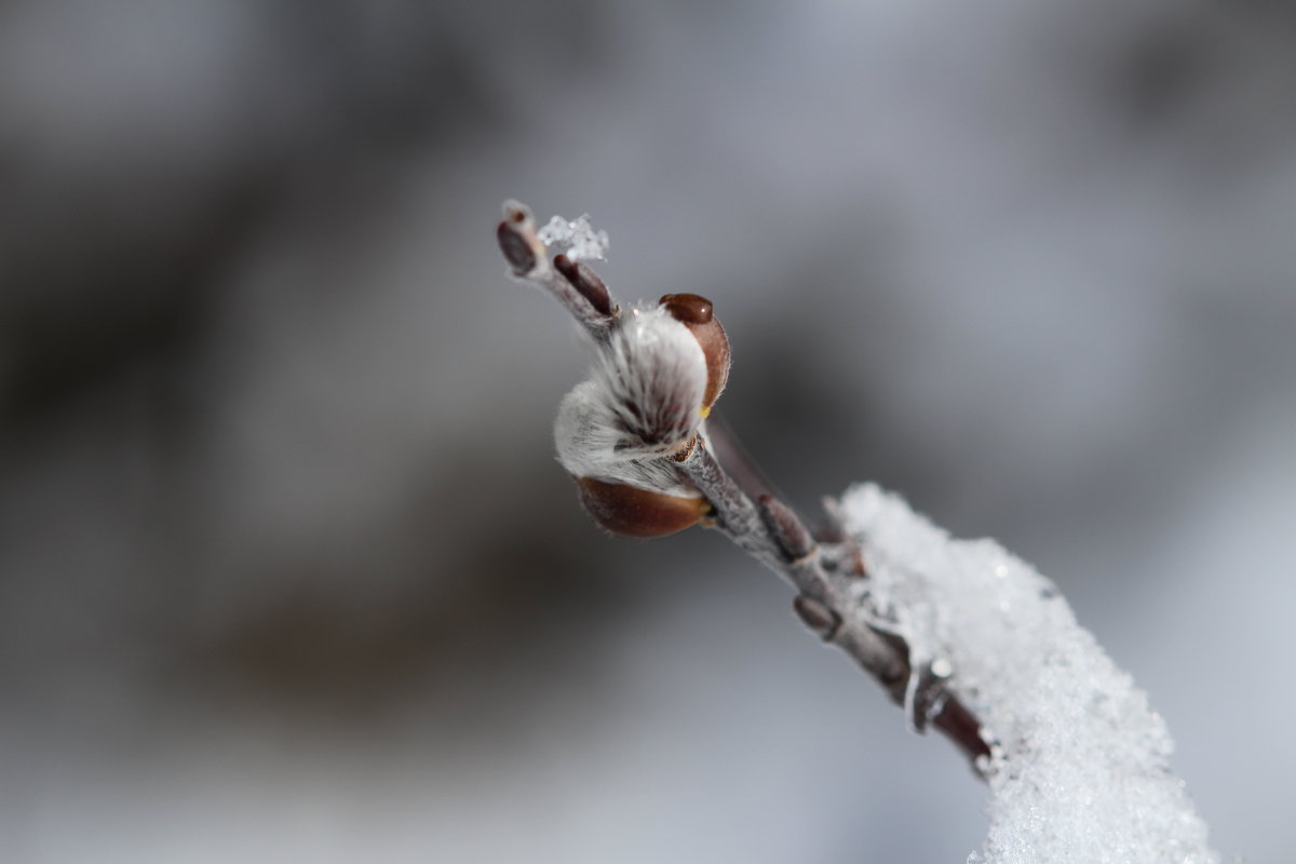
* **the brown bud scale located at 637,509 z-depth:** 0.076 m.
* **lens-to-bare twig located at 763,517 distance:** 0.084 m.
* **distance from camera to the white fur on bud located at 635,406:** 0.065 m.
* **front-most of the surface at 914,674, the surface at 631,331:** The surface at 631,331.
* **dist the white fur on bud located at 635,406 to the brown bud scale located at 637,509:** 0.013 m.
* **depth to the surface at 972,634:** 0.100 m.
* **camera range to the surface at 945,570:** 0.105 m.
